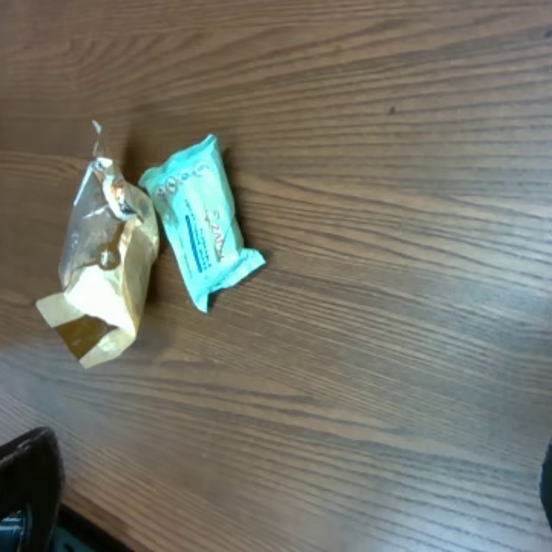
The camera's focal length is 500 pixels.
If you pan a magnifier upward starting at the photo's bottom edge, which of the teal packet at (186, 184) or the brown packet at (94, 313) does it pass over first?
(a) the brown packet (b) the teal packet
Answer:
(a) the brown packet
If this image were shown on a transparent display and viewed from its front, is the brown packet at (94, 313) to the left or right of the teal packet at (186, 184)?
(a) left (b) right
Answer:
(a) left
Suppose a straight sweep across the picture passes the brown packet at (94, 313) and then the teal packet at (186, 184). Does it end on the left or right side?
(a) right (b) left
Answer:
(a) right
